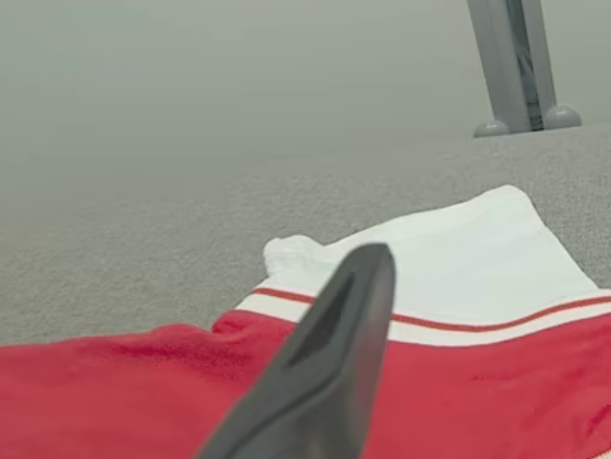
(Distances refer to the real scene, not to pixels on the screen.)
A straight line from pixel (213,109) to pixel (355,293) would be 78 cm long.
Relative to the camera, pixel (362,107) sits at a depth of 80 cm.
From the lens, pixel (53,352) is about 37 cm away.
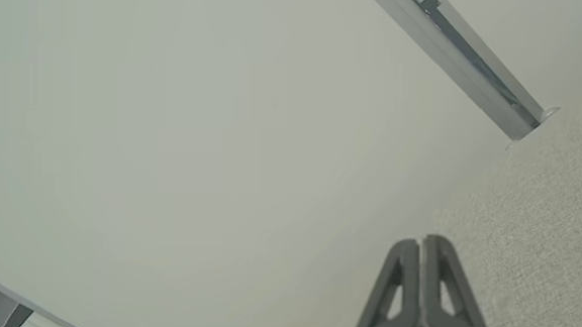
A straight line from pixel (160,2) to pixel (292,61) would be 20 cm long.
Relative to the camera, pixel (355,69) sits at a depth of 77 cm.
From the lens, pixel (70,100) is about 93 cm away.
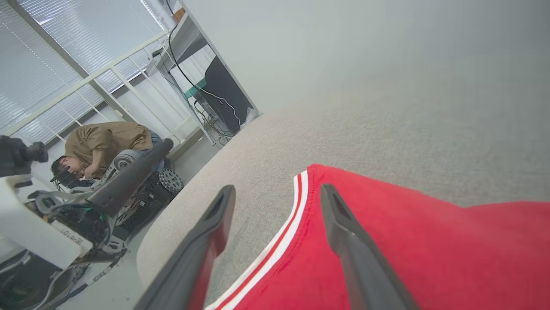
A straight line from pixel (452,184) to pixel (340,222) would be 13 cm long.
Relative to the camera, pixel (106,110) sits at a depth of 248 cm.
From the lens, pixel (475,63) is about 25 cm away.
